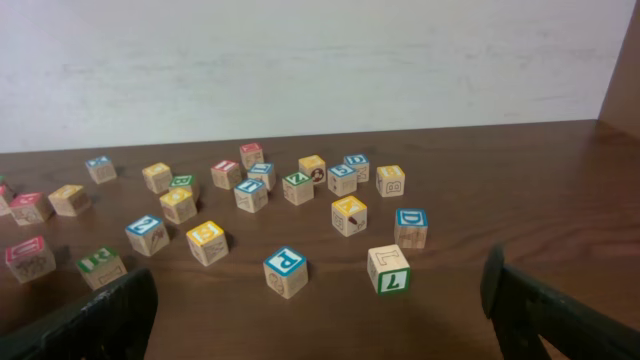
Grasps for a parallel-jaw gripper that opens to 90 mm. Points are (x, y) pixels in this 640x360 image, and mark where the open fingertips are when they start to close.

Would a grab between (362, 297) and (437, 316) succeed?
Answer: No

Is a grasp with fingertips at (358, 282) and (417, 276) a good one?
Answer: Yes

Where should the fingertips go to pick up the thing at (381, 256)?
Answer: [[360, 268], [416, 284]]

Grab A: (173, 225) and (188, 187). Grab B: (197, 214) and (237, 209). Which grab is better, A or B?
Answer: A

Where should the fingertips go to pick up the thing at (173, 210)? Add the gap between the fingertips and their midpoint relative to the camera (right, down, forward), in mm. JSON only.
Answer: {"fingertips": [[159, 208], [209, 203]], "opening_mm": 65, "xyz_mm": [-174, 36, 424]}

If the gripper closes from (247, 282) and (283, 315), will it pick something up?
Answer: No

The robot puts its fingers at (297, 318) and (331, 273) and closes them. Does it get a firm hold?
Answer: No

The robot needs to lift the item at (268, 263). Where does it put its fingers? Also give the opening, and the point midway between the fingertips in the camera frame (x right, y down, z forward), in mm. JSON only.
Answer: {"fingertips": [[264, 294], [308, 265]], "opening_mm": 52, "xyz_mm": [-28, 97, 311]}

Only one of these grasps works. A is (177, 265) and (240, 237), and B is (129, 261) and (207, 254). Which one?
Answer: A

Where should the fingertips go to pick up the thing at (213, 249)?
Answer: [[171, 254], [247, 246]]

